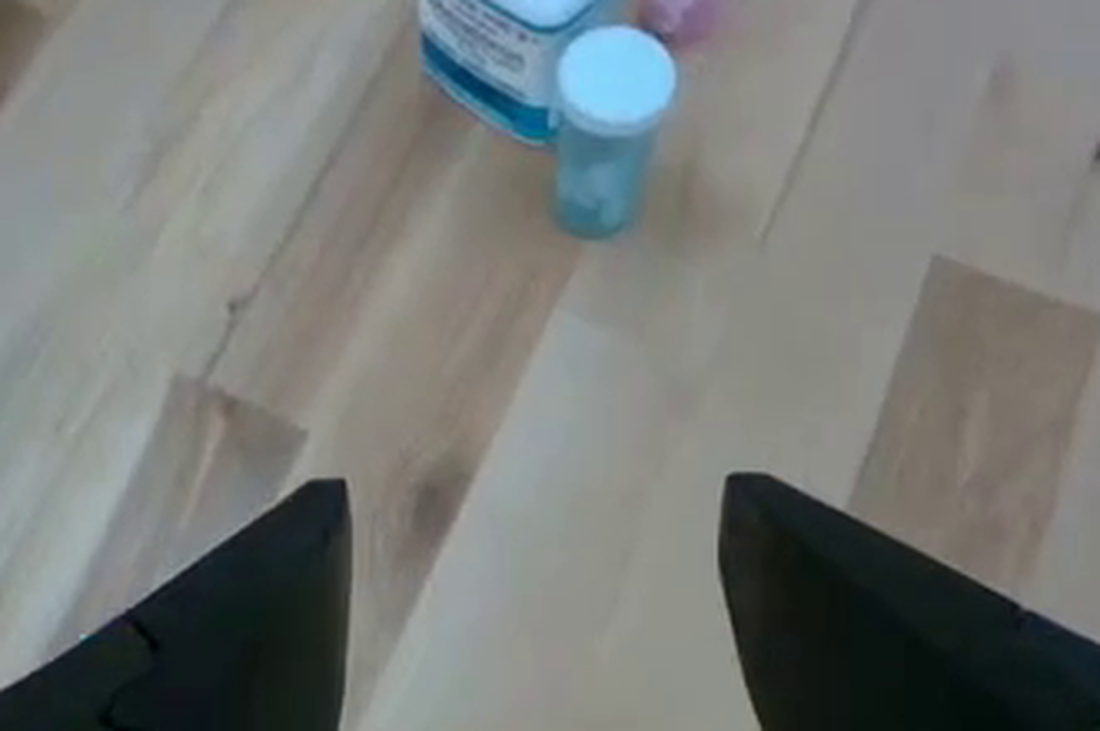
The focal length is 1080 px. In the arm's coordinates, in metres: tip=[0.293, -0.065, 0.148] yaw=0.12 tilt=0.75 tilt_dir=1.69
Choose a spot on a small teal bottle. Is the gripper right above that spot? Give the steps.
Small teal bottle: at (613, 64)
Spot straight below the gripper: (483, 682)
Offset right in the image ≈ 0.031 m
Offset up in the image ≈ 0.128 m
Image right, in the arm's axes = (cos(yaw), sin(yaw)) = (cos(0.12), sin(0.12)) = (0.993, 0.120)
Image up, in the arm's axes = (-sin(yaw), cos(yaw)) = (-0.120, 0.993)
Move = offset right × image right + offset up × image up = 0.031 × (0.993, 0.120) + 0.128 × (-0.120, 0.993) = (0.015, 0.131) m
New position = tip + move = (0.293, -0.065) + (0.015, 0.131) = (0.308, 0.066) m
Distance to move = √(0.015² + 0.131²) = 0.132 m
Lined up (within 0.02 m)? 0.132 ≥ 0.02, so no
